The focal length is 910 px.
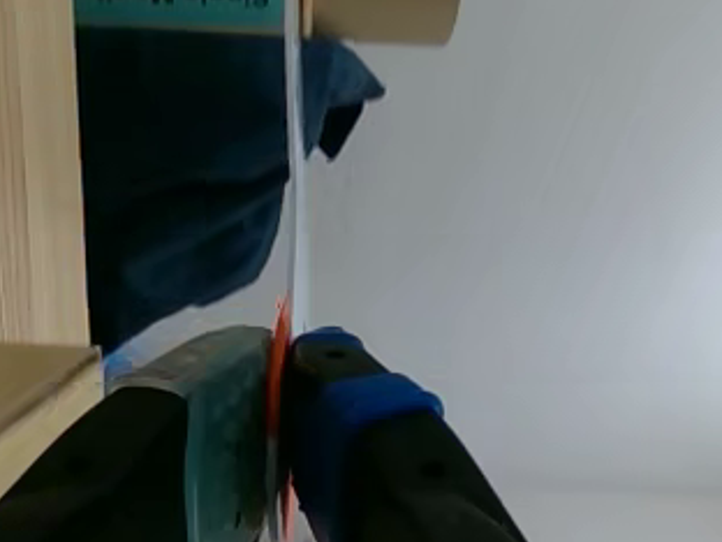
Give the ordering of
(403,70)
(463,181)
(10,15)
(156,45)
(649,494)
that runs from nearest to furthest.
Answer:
(10,15)
(156,45)
(403,70)
(463,181)
(649,494)

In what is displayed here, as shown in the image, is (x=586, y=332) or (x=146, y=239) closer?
(x=146, y=239)

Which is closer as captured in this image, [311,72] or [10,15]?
[10,15]

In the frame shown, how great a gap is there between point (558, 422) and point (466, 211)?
802 millimetres

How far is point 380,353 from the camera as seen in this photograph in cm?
186.3

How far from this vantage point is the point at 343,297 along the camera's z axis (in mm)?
1702

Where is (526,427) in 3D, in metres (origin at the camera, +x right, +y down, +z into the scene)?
(0.386, 0.366, 2.091)

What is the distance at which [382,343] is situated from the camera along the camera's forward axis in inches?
72.25

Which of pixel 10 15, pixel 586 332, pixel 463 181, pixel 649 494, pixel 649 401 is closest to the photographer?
pixel 10 15

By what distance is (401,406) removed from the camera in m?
0.10

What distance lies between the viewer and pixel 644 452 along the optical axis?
84.67 inches

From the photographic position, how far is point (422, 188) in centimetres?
141.7

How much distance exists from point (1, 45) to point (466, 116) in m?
0.95

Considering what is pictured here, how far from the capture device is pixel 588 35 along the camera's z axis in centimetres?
114.8

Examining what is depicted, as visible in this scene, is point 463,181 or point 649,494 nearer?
point 463,181

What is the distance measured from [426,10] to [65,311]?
295 mm

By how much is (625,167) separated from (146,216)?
0.93 meters

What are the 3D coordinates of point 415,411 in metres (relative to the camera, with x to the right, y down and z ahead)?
(0.006, 0.016, 0.103)

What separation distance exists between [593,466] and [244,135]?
1916 millimetres

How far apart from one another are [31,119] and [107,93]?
92 mm

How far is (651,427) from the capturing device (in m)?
2.03

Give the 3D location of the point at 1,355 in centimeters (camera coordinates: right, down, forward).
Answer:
(-8.9, 2.1, 22.3)

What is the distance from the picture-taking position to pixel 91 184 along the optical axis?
0.54m
